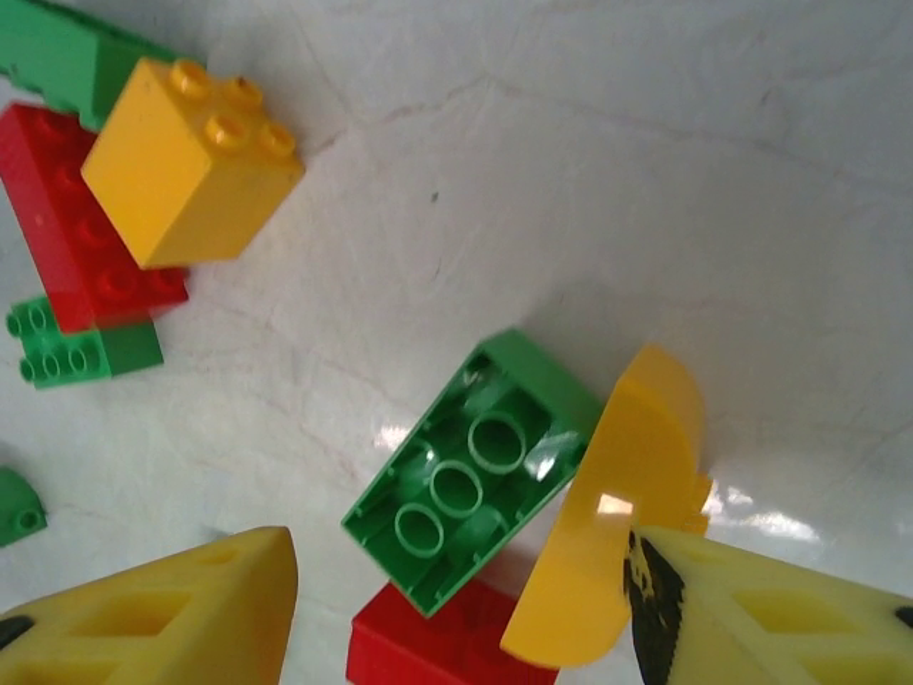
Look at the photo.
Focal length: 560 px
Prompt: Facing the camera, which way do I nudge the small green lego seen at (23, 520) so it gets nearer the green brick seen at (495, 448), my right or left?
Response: left

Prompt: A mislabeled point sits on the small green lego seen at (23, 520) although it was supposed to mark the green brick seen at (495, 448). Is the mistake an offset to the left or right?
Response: left

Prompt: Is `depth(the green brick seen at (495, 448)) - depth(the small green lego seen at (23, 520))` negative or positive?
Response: negative

